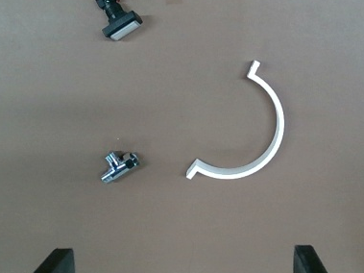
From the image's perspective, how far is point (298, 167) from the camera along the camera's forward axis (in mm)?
545

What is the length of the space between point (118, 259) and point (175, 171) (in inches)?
6.76

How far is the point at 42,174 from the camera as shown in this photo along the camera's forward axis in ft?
1.913

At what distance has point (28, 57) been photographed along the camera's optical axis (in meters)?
0.545

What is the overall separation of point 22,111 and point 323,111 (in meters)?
0.440

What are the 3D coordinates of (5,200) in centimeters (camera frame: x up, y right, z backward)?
(-9.7, -27.1, -59.8)

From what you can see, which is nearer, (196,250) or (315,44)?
(315,44)

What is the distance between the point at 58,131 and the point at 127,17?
0.201 meters

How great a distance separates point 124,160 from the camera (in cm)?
55.6

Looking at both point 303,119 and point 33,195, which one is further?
point 33,195

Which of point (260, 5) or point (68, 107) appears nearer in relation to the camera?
point (260, 5)

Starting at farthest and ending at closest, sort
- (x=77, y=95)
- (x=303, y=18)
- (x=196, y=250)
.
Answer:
1. (x=196, y=250)
2. (x=77, y=95)
3. (x=303, y=18)

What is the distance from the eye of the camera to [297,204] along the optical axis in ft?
1.833

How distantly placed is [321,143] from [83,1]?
0.395 metres

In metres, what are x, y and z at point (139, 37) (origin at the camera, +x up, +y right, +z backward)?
(0.141, -0.059, -0.524)

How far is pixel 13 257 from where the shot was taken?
24.37 inches

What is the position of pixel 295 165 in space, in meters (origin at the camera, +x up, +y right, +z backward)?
(-0.043, 0.169, -0.545)

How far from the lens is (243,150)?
547mm

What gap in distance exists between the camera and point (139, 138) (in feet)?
1.828

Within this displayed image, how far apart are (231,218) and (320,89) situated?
0.234 metres

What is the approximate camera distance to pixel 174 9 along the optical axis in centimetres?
51.1

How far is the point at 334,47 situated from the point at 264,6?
0.114m

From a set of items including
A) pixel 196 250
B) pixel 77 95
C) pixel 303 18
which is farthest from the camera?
pixel 196 250
